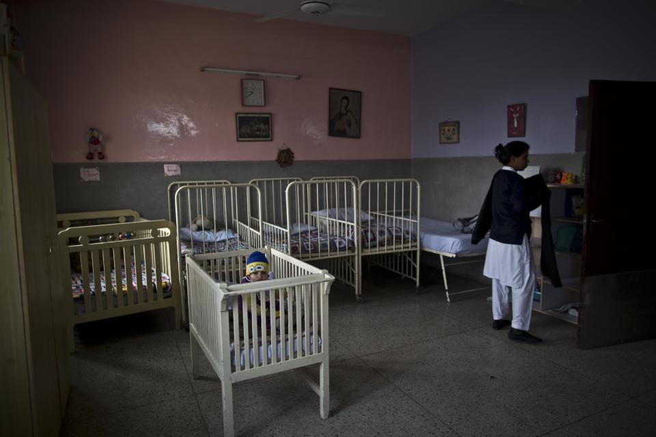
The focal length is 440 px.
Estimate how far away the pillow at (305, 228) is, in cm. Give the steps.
Endpoints: (290, 231), (316, 227)
Physical size ~ 28.5 cm
Apparent size = sqrt((316 - 290)**2 + (231 - 227)**2) = 26 px
Depth = focal length * physical size / apparent size = 440 * 28.5 / 26 = 482.3 cm
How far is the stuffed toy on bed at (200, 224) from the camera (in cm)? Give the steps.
Endpoints: (189, 224), (214, 222)
Physical size ~ 26.8 cm
Apparent size = sqrt((214 - 189)**2 + (224 - 222)**2) = 25 px
Depth = focal length * physical size / apparent size = 440 * 26.8 / 25 = 471.7 cm
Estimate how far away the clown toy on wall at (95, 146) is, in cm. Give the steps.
Endpoints: (95, 127), (94, 160)
Physical size ~ 32.8 cm
Apparent size = sqrt((95 - 94)**2 + (160 - 127)**2) = 33 px
Depth = focal length * physical size / apparent size = 440 * 32.8 / 33 = 437.3 cm
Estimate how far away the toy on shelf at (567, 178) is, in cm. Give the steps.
Endpoints: (556, 177), (578, 180)
Physical size ~ 18.4 cm
Apparent size = sqrt((578 - 556)**2 + (180 - 177)**2) = 22 px
Depth = focal length * physical size / apparent size = 440 * 18.4 / 22 = 368.0 cm
